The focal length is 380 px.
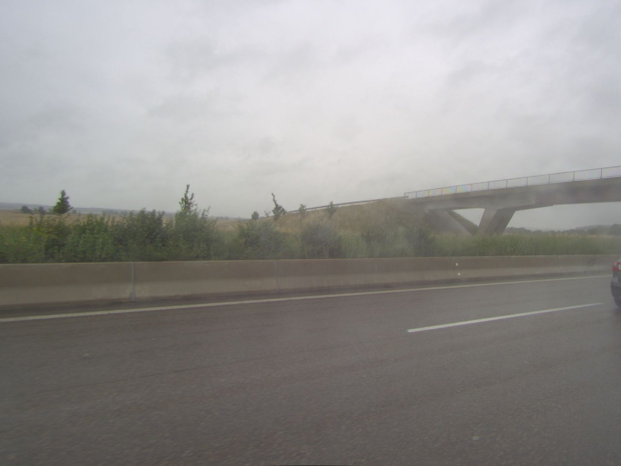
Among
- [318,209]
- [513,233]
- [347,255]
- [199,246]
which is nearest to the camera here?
[199,246]

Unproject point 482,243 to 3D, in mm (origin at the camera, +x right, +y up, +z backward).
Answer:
(6971, -419, -15377)

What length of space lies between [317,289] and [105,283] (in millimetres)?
5315

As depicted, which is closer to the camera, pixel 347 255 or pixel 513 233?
pixel 347 255

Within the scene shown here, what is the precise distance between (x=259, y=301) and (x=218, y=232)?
2071 mm

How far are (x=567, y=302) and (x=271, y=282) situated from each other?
669cm

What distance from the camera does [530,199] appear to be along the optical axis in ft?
147

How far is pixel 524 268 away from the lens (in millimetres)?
16048

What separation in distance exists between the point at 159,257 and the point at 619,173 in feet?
141

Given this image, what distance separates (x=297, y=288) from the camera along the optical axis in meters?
10.6

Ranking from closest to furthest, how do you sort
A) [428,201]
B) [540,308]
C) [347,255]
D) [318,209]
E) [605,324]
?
[605,324]
[540,308]
[347,255]
[428,201]
[318,209]

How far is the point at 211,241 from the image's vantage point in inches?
392

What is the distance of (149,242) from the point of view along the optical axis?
29.9 ft

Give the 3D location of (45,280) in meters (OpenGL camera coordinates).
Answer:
(-5.43, -0.95, -7.88)

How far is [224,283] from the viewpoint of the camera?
961cm

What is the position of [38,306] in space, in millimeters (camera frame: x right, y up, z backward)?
(-5463, -1424, -7735)

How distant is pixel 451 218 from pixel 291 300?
56270 millimetres

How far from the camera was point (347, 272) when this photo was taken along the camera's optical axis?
37.9 ft

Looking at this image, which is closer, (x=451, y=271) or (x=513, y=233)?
(x=451, y=271)

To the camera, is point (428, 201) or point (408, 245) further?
point (428, 201)

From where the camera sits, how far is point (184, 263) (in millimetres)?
9230

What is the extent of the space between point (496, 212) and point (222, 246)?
47.7 m

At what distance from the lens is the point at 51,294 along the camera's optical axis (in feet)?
25.8
